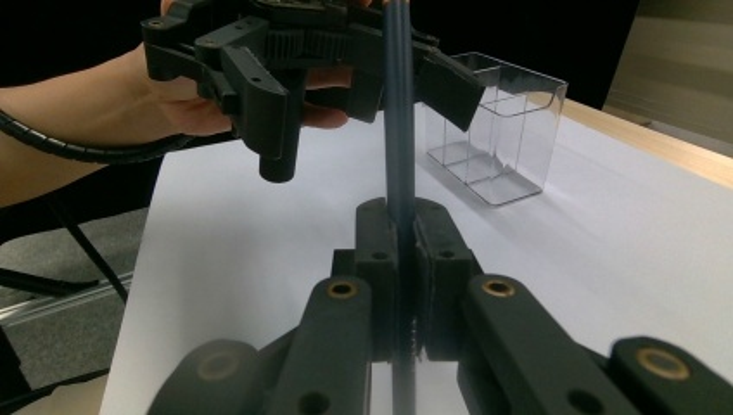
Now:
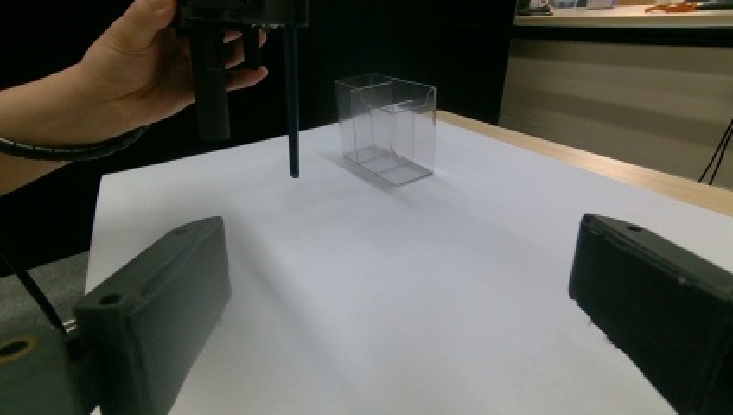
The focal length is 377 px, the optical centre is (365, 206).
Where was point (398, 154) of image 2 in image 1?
[501, 166]
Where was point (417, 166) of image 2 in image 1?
[522, 179]
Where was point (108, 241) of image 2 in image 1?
[160, 240]
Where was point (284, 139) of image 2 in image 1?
[358, 120]
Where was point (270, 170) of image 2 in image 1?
[340, 162]
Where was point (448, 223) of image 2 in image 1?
[564, 276]
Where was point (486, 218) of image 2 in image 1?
[620, 275]
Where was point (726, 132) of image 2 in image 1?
out of view
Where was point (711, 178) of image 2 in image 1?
out of view
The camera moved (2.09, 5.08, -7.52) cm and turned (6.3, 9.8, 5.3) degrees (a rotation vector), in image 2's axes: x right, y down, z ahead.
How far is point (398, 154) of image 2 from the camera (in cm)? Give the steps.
In image 1: (501, 166)
Lens distortion: small
Corrected for the turn = (501, 166) rotated by (-6.3, -9.8, -5.3) degrees = (429, 200)
Shift in y = 200 - 154 = 46 px
Pixels from centre = 200 - 206 = -6 px
Depth = (focal length * move down - pixels from centre * move ahead) / shift = (377 * 5.08 - (-6) * (-7.52)) / 46 = (1915.16 - 45.12) / 46 = 1870.04 / 46 = 40.7 cm
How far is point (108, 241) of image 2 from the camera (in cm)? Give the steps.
In image 1: (160, 240)
Lens distortion: small
Corrected for the turn = (160, 240) rotated by (-6.3, -9.8, -5.3) degrees = (68, 314)
Shift in y = 314 - 241 = 73 px
Pixels from centre = 314 - 206 = 108 px
Depth = (focal length * move down - pixels from centre * move ahead) / shift = (377 * 5.08 - 108 * (-7.52)) / 73 = (1915.16 - (-812.16)) / 73 = 2727.32 / 73 = 37.4 cm
